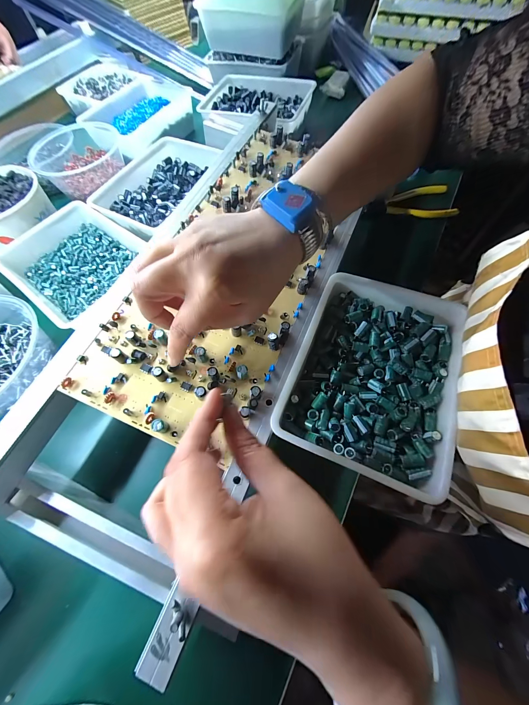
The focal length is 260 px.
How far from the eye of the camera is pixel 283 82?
20.21 inches

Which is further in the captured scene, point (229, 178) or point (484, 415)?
point (229, 178)

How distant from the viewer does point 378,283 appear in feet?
0.949

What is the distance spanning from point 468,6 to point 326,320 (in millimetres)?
703

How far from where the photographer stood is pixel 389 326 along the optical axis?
282 millimetres

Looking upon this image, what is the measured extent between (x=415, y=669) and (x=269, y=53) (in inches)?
33.99

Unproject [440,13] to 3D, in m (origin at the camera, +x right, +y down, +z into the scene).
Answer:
(0.341, -0.658, 0.504)

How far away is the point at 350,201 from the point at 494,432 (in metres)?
0.215

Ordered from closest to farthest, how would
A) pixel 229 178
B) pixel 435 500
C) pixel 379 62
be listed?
pixel 435 500 < pixel 229 178 < pixel 379 62

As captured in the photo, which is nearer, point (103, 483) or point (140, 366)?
point (140, 366)

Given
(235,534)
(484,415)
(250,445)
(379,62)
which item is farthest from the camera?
(379,62)

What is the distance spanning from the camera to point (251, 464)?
15.1 centimetres

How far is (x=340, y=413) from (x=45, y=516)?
28.6 centimetres

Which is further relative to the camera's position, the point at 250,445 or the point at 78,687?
the point at 78,687

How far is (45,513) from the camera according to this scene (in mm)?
234

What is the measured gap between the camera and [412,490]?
20.5 centimetres

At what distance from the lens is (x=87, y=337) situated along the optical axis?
25.8 centimetres

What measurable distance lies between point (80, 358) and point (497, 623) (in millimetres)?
850

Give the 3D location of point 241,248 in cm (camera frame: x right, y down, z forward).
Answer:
(-1.7, -7.6, 19.0)

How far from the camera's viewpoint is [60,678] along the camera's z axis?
223mm

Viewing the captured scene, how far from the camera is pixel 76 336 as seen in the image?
0.865ft

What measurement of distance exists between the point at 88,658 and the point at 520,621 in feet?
2.451

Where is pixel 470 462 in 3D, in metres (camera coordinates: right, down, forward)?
(0.158, 0.085, 0.200)
